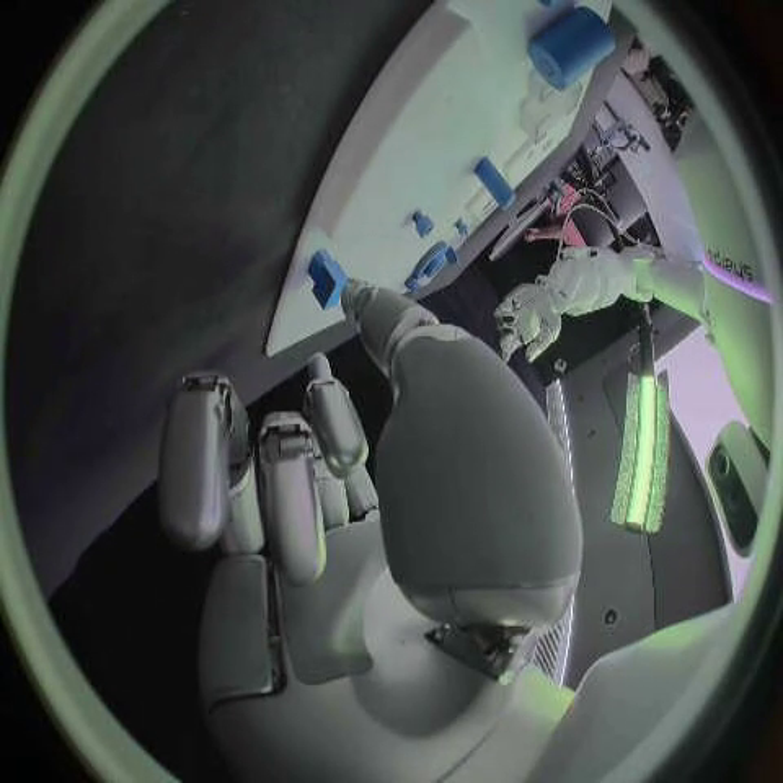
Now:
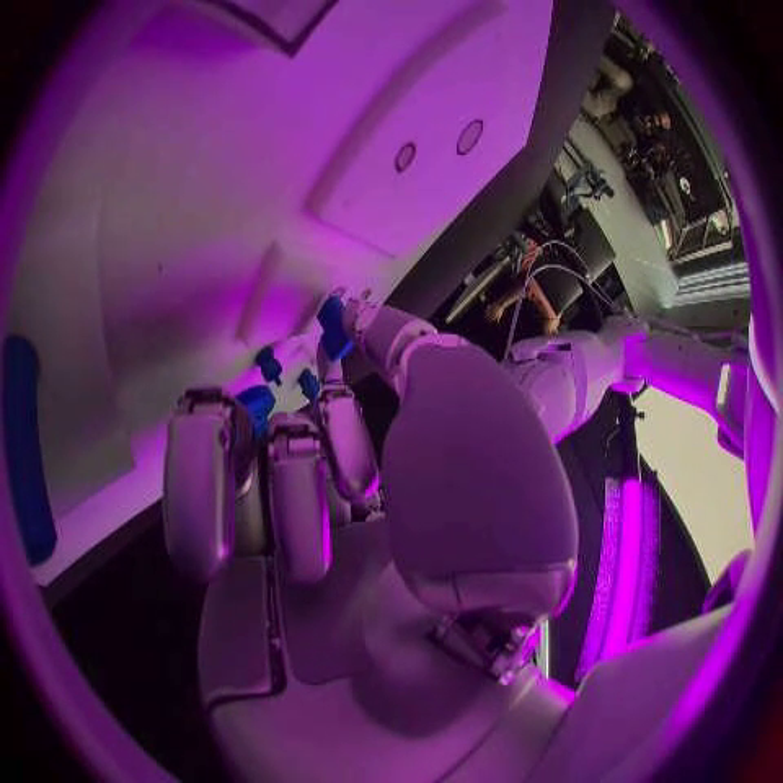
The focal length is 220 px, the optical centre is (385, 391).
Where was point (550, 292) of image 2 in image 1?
[586, 232]
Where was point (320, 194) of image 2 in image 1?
[508, 163]
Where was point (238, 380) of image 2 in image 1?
[445, 232]
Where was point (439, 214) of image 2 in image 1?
[527, 171]
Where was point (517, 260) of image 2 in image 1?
[557, 203]
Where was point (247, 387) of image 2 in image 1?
[442, 239]
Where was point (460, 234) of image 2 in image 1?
[528, 180]
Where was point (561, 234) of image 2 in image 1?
[593, 183]
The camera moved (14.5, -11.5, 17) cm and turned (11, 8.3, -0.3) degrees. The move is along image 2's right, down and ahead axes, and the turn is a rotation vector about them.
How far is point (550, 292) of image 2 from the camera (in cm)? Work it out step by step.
Match in image 1: (586, 232)
Lens distortion: too large to triangulate
Depth by eye ~ 106.0 cm
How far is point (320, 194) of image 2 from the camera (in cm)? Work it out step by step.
Match in image 1: (508, 163)
Lens distortion: too large to triangulate
Depth by eye ~ 7.4 cm
